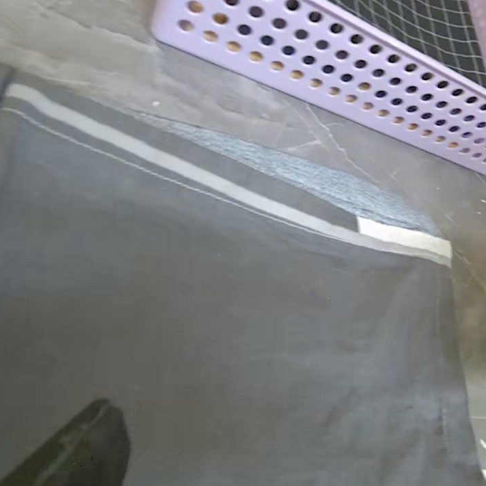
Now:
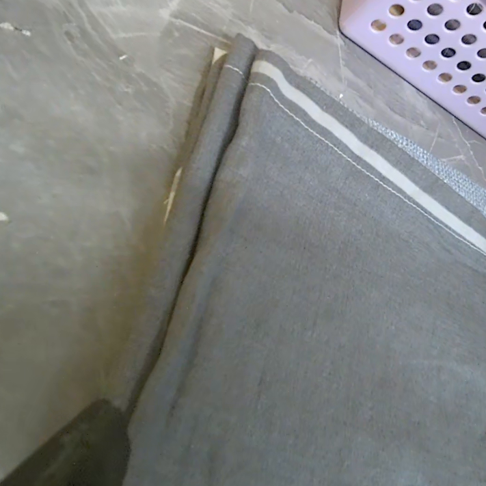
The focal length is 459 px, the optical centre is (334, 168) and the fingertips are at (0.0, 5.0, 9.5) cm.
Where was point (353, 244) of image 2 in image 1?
[152, 253]
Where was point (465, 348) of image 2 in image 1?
[304, 336]
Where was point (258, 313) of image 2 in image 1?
[9, 347]
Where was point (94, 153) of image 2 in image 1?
out of view
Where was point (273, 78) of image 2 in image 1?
[27, 99]
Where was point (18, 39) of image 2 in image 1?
out of view
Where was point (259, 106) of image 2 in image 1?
[6, 131]
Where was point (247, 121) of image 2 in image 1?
out of view
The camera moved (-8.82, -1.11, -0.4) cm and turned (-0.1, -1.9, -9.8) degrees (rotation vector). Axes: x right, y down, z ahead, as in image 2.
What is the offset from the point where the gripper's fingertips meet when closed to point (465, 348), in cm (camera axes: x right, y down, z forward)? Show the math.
In image 1: (304, 336)
Lens distortion: small
With the camera's turn undone = (304, 336) rotated by (0.1, 1.9, 9.8) degrees = (291, 328)
Disparity in x = 291 - 465 = -174 px
Pixels from centre = 291 - 334 = -43 px
Depth = (focal length · move right - pixels from centre · move ahead) / disparity = (459 · (-8.82) - (-43) · (-0.4)) / (-174) = (-4048.38 - 17.2) / (-174) = -4065.58 / (-174) = 23.4 cm
Right of the camera ≈ 6.7 cm
Down from the camera ≈ 8.6 cm
From the fingertips = (right, down, depth) - fingertips = (6.7, 8.6, 23.4) - (0.0, 5.0, 9.5) = (6.7, 3.6, 13.9) cm
If I closed now, would that point be between the fingertips? no
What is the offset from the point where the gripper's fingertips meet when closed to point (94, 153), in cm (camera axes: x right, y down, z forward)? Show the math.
In image 1: out of view, so can't triangulate
Estimated depth ≈ 16.5 cm
Right of the camera = (x - centre x) · depth / focal length = (94 - 334) · 16.5 / 459 = -8.6 cm
Down from the camera = (y - centre y) · depth / focal length = (153 - 168) · 16.5 / 459 = -0.5 cm
From the fingertips = (right, down, depth) - fingertips = (-8.6, -0.5, 16.5) - (0.0, 5.0, 9.5) = (-8.6, -5.5, 7.0) cm
If I closed now, would that point be between the fingertips? no
